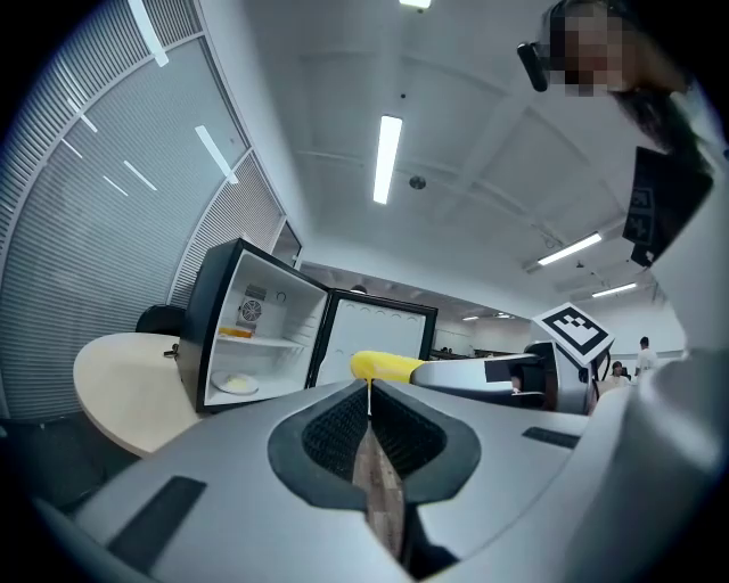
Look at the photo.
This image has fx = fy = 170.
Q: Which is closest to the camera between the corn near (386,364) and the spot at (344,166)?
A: In this photo, of the corn near (386,364) and the spot at (344,166), the one closer to the camera is the corn near (386,364).
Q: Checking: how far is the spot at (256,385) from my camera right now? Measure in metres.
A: The range from the camera to the spot at (256,385) is 0.475 m.
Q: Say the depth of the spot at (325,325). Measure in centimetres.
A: The camera sees the spot at (325,325) at a depth of 64.1 cm.
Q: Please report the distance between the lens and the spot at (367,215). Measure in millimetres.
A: From the viewpoint of this photo, the spot at (367,215) is 3333 mm away.
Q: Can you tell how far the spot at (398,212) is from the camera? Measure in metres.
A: Measured from the camera, the spot at (398,212) is 3.239 m away.
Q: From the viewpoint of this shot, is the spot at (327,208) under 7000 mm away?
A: Yes.
